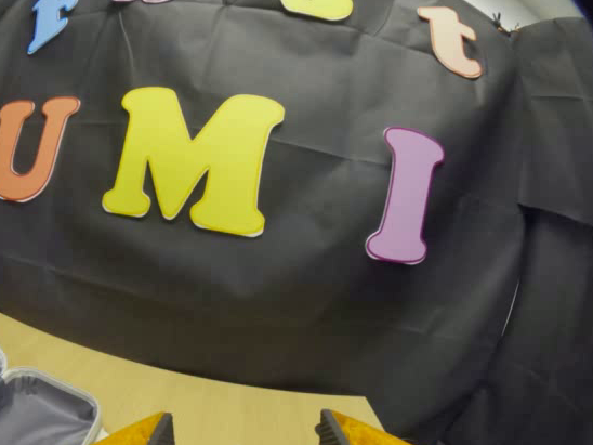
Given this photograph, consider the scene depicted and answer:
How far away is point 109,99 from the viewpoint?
734 millimetres

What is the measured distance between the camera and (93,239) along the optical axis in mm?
706

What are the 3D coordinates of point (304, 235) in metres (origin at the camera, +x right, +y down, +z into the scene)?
(0.017, 0.027, 0.708)

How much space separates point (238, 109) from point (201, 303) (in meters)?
0.47

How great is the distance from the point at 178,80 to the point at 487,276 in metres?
0.92

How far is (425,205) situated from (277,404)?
587 millimetres

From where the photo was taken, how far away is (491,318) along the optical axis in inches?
33.17

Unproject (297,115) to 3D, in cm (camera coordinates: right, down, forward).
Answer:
(0.9, -26.0, 72.9)

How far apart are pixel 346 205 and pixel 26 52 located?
104.3 centimetres

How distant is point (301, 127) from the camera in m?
0.73

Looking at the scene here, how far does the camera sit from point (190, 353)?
718mm

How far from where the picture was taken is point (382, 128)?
74.5 cm

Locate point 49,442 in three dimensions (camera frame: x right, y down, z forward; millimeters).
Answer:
(-351, 346, 320)

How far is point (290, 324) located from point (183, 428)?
333 mm

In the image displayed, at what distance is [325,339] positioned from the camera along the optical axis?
2.443 feet

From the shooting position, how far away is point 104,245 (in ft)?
2.31

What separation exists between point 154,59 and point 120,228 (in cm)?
48.1

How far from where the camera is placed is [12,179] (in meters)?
0.71
